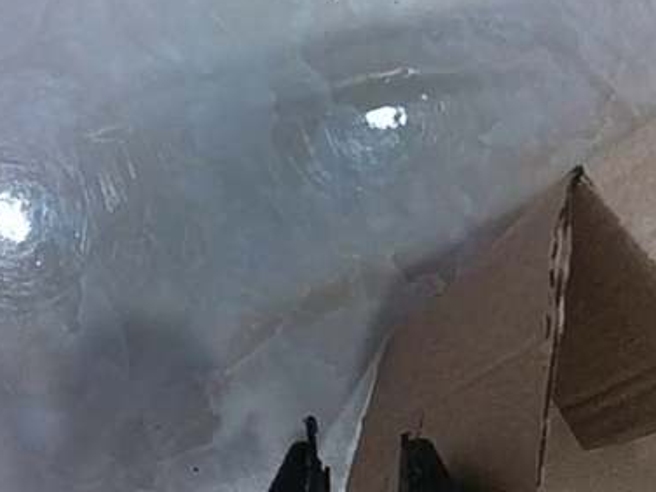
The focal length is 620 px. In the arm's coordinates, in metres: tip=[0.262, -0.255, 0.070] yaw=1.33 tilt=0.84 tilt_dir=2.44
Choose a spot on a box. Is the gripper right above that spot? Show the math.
Box: at (644, 288)
Where the gripper would land: (251, 416)
Error right in the picture ≈ 0.040 m
Error up in the picture ≈ 0.026 m
Picture right, in the arm's axes = (cos(yaw), sin(yaw)) = (cos(1.33), sin(1.33)) = (0.238, 0.971)
Picture up, in the arm's axes = (-sin(yaw), cos(yaw)) = (-0.971, 0.238)
Move = error right × picture right + error up × picture up = 0.040 × (0.238, 0.971) + 0.026 × (-0.971, 0.238) = (-0.016, 0.045) m
Goal = tip + move = (0.262, -0.255) + (-0.016, 0.045) = (0.246, -0.210) m
Distance to move = √((-0.016)² + 0.045²) = 0.048 m
Lined up (within 0.02 m)? 0.048 ≥ 0.02, so no
